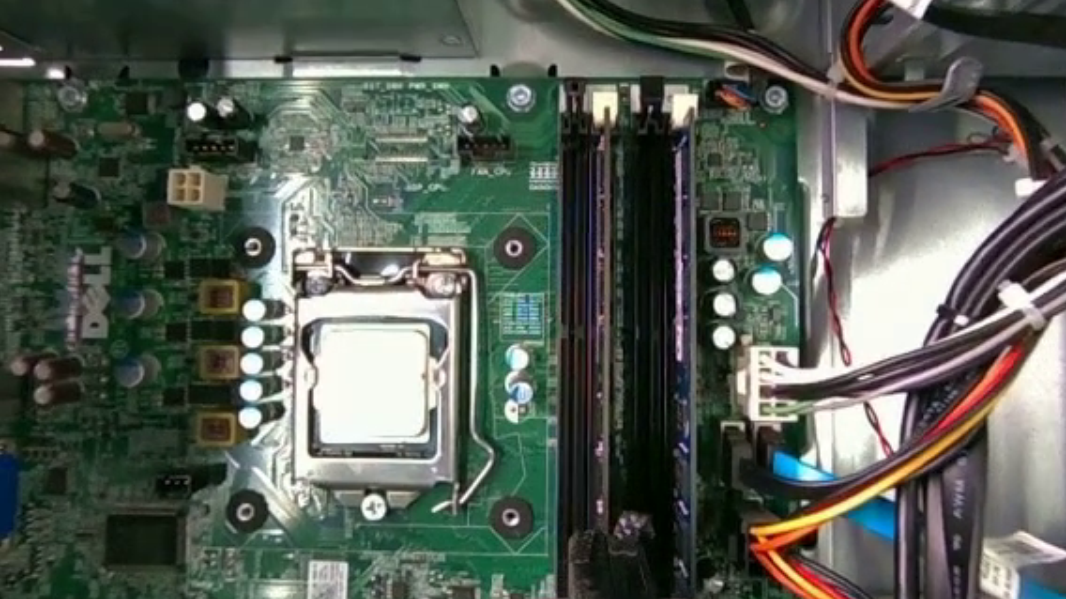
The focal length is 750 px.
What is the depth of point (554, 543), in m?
0.206
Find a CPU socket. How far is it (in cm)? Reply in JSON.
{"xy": [378, 385], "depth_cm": 20.5}
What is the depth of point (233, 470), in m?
0.210
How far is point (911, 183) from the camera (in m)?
0.227
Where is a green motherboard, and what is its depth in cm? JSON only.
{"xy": [152, 564], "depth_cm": 20.8}
